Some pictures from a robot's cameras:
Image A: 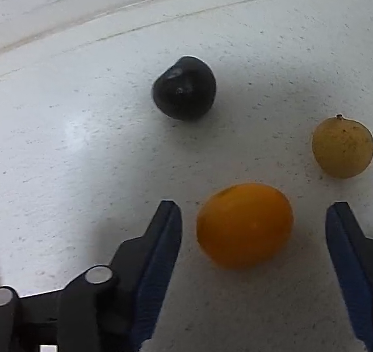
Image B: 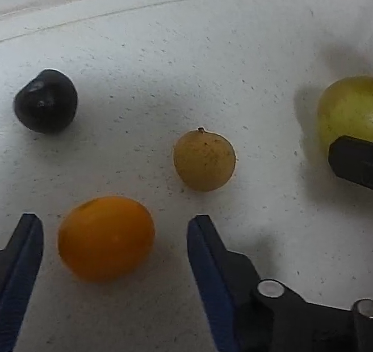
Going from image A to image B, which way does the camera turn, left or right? Right
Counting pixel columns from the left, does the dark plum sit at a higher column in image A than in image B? Yes
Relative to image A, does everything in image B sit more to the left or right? Left
